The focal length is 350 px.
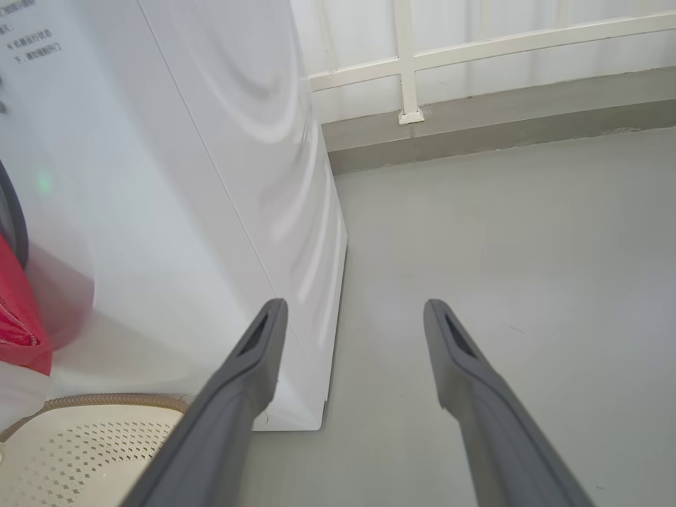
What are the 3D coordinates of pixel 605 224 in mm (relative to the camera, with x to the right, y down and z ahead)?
(469, -50, 594)

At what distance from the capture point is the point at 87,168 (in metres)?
0.20

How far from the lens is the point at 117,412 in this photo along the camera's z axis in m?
0.40

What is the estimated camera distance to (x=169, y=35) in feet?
0.69

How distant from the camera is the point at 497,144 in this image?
86.0 centimetres

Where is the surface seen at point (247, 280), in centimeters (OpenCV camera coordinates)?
(-7.4, 2.2, 28.2)

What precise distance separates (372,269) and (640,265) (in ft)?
1.39

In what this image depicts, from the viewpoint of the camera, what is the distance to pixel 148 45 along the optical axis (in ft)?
0.64

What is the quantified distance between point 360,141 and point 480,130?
30.3 cm

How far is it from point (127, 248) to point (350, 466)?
0.34 m

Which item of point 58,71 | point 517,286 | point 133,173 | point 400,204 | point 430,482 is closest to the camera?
point 58,71

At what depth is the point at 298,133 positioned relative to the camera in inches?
17.70

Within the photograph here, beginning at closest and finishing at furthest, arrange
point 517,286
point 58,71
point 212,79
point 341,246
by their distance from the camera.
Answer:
point 58,71 < point 212,79 < point 517,286 < point 341,246

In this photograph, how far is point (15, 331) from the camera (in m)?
0.27

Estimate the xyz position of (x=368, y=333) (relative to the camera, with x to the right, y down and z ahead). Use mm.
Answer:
(46, 124, 540)

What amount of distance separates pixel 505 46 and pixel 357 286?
28.13 inches

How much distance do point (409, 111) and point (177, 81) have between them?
81.1cm

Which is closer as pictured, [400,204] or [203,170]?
[203,170]

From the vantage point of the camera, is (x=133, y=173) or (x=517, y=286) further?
(x=517, y=286)

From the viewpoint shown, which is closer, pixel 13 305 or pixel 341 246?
pixel 13 305

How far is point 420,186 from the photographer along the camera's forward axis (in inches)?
32.05

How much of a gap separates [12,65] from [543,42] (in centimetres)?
102.4

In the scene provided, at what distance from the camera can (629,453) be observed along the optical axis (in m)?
0.34
